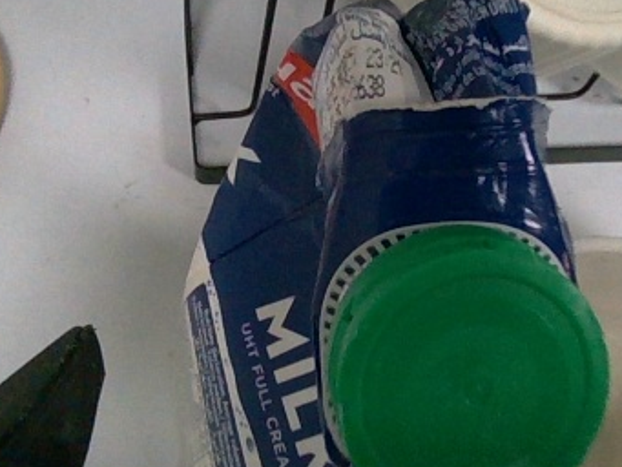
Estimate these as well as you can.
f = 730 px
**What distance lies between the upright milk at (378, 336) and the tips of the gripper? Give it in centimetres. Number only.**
3.3

